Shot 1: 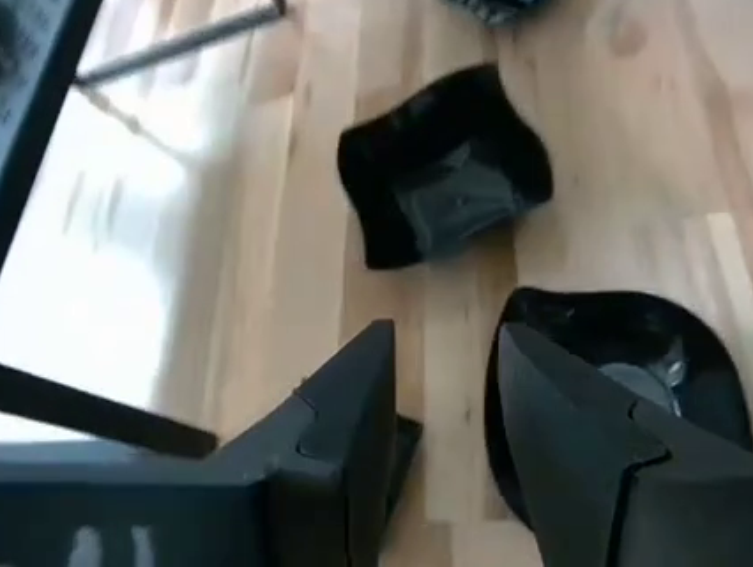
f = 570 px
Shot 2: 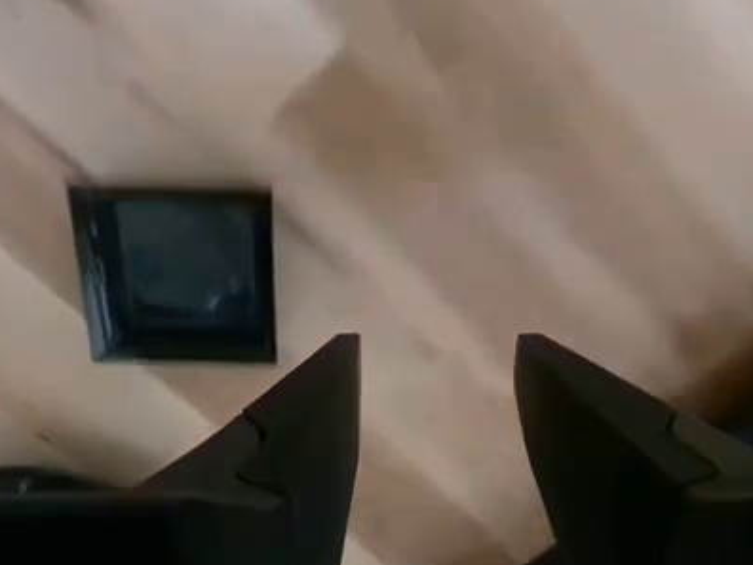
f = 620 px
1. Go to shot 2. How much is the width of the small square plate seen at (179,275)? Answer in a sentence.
The real width of the small square plate seen at (179,275) is roughly 67 mm.
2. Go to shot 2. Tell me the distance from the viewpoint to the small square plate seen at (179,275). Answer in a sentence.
Seen from the camera, the small square plate seen at (179,275) lies at a depth of 216 mm.
